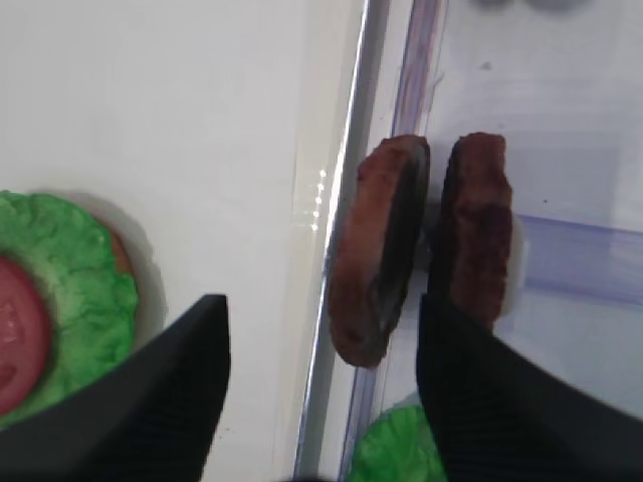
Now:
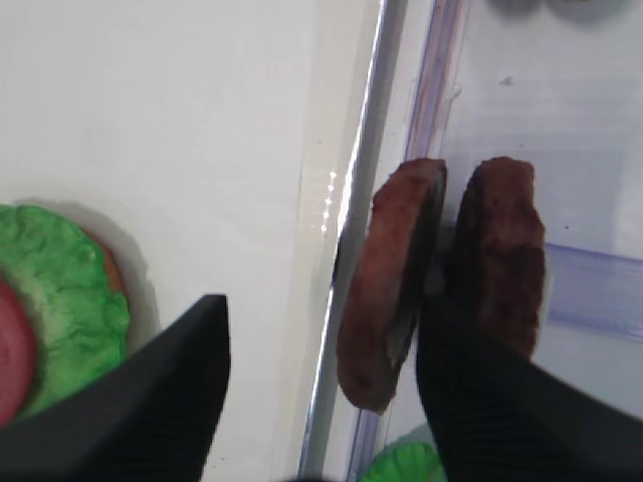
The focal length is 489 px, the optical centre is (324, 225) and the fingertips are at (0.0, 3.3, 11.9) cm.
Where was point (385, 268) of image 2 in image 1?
[369, 230]
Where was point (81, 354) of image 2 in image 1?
[93, 332]
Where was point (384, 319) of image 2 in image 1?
[369, 276]
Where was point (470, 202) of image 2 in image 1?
[450, 175]
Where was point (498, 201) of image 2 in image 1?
[471, 168]
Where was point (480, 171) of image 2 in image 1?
[458, 146]
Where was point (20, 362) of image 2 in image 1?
[35, 341]
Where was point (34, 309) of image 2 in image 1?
[48, 291]
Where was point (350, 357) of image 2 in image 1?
[340, 314]
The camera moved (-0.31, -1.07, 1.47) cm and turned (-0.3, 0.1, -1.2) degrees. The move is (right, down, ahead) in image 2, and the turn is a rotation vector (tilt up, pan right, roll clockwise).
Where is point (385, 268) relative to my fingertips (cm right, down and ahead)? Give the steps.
In image 1: (369, 230)
Lens distortion: small
Corrected for the turn = (369, 230) rotated by (0.3, -0.1, 1.2) degrees = (368, 228)
Shift in y = 228 - 268 = -40 px
Pixels from centre = 228 - 225 = 3 px
Depth = (focal length * move down - pixels from centre * move ahead) / shift = (489 * (-1.07) - 3 * 1.47) / (-40) = (-523.23 - 4.41) / (-40) = -527.64 / (-40) = 13.2 cm
Right of the camera = (x - centre x) * depth / focal length = (385 - 324) * 13.2 / 489 = 1.6 cm
Down from the camera = (y - centre y) * depth / focal length = (268 - 225) * 13.2 / 489 = 1.2 cm
Offset = (right, down, depth) - fingertips = (1.6, 1.2, 13.2) - (0.0, 3.3, 11.9) = (1.6, -2.1, 1.3) cm
If I closed now, would that point be between the fingertips? no
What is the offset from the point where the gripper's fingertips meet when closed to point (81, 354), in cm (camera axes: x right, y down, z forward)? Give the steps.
In image 1: (93, 332)
Lens distortion: small
Corrected for the turn = (93, 332) rotated by (0.3, -0.1, 1.2) degrees = (90, 325)
Shift in y = 325 - 354 = -29 px
Pixels from centre = 325 - 225 = 100 px
Depth = (focal length * move down - pixels from centre * move ahead) / shift = (489 * (-1.07) - 100 * 1.47) / (-29) = (-523.23 - 147) / (-29) = -670.23 / (-29) = 23.1 cm
Right of the camera ~ -11.3 cm
Down from the camera ~ 6.0 cm
Offset = (right, down, depth) - fingertips = (-11.3, 6.0, 23.1) - (0.0, 3.3, 11.9) = (-11.3, 2.7, 11.2) cm
If I closed now, would that point be between the fingertips? no
